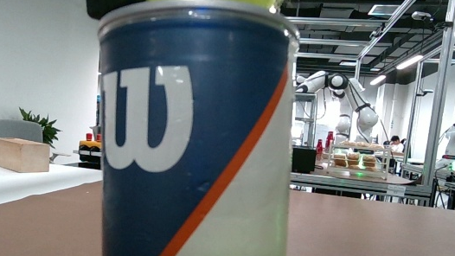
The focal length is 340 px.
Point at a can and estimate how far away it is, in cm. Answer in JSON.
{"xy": [196, 70], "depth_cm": 8.9}
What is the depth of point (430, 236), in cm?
67.3
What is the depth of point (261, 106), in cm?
9.5
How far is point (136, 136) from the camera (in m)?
0.09
